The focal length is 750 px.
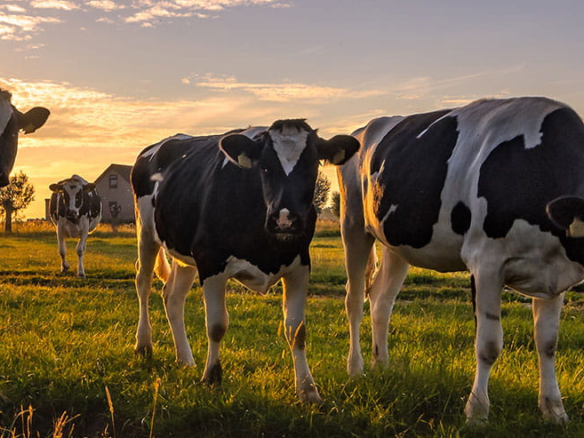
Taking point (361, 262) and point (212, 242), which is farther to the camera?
point (361, 262)

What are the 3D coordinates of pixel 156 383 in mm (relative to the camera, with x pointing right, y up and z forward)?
(-919, -1126, 5006)

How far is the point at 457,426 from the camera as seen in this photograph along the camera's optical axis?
5567 millimetres

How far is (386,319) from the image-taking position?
777 cm

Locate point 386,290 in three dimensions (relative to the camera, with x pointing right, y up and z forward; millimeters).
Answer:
(928, -723, 7768)

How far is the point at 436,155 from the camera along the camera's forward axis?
256 inches

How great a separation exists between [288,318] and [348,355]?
1.29 m

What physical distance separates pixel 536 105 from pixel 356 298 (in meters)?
2.45

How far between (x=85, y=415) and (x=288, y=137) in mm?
2773

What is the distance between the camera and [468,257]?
599 centimetres

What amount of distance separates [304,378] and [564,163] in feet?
8.27

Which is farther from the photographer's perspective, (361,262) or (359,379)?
(361,262)

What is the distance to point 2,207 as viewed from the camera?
161 feet

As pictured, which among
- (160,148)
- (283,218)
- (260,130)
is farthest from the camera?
(160,148)

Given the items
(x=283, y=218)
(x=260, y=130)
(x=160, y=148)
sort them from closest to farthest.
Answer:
(x=283, y=218) → (x=260, y=130) → (x=160, y=148)

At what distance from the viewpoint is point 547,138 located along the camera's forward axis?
5904 mm

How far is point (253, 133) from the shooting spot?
6.64m

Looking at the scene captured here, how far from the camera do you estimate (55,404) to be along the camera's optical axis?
19.3 ft

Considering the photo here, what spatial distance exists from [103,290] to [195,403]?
8753 millimetres

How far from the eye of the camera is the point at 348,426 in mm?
5499

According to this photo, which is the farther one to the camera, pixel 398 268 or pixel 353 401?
pixel 398 268

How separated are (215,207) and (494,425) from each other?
277 centimetres

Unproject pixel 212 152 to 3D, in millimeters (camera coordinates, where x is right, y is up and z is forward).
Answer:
(-767, 642, 7229)
